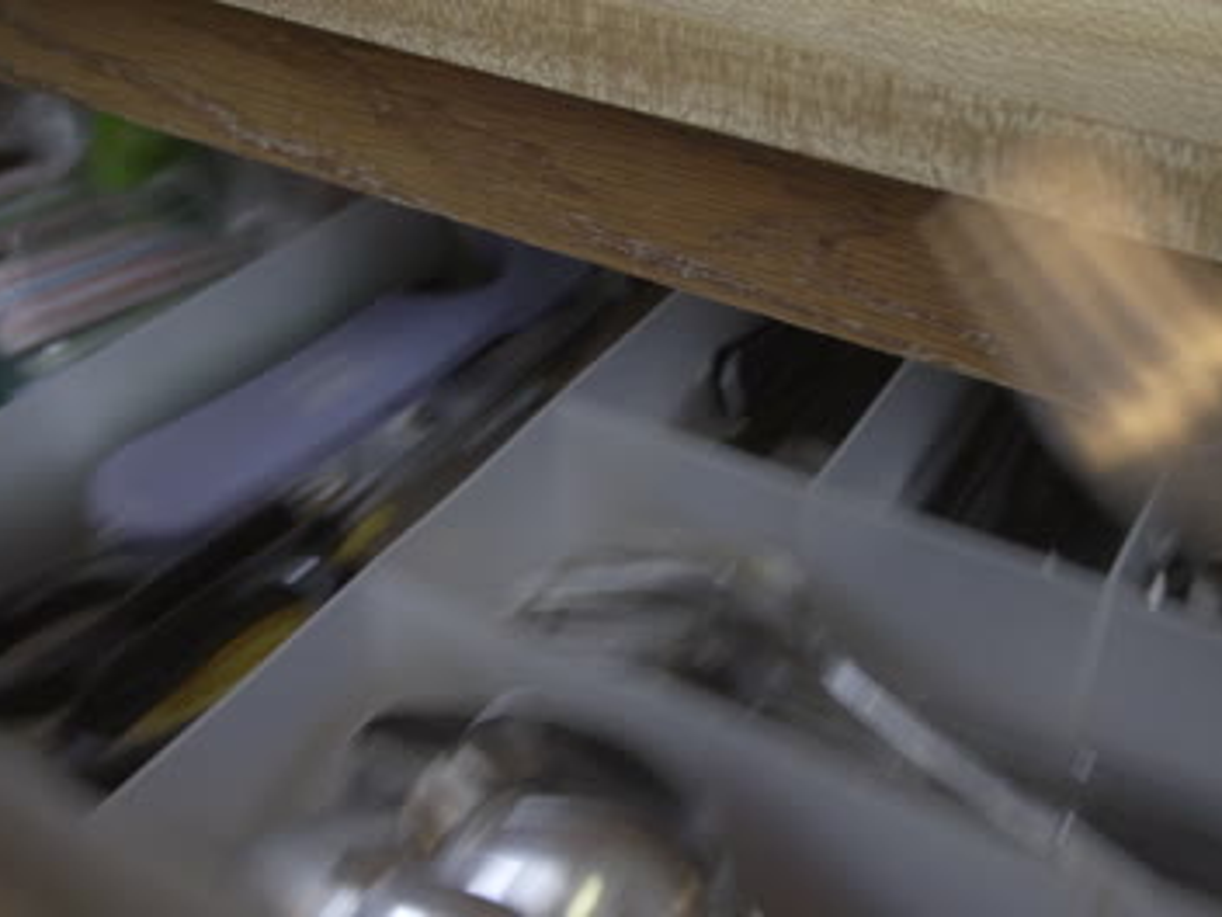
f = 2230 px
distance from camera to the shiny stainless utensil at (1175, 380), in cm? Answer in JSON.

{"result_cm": 36.3}

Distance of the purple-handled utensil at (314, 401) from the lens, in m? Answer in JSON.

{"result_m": 0.462}

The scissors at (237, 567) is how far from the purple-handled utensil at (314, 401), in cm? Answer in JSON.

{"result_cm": 4.5}

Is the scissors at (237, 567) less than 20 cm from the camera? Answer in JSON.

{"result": false}

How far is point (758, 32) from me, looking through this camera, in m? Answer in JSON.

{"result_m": 0.337}

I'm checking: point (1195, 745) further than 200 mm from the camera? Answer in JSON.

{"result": true}

